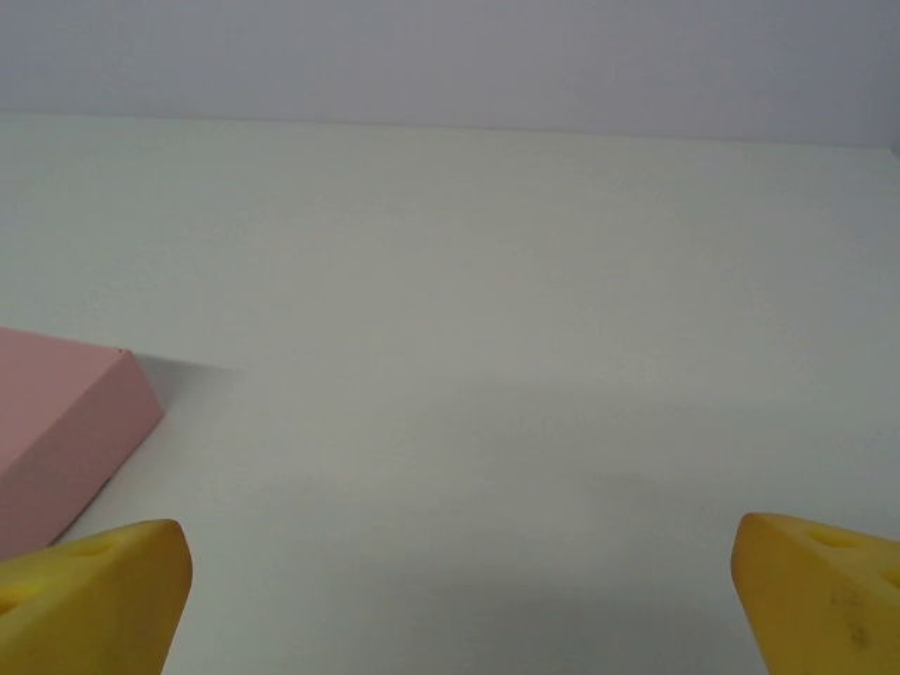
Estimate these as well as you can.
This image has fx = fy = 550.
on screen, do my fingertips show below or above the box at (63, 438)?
below
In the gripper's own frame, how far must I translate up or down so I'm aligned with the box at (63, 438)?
down by 50 mm
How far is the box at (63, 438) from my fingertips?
approx. 182 mm
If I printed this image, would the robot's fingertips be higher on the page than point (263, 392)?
no
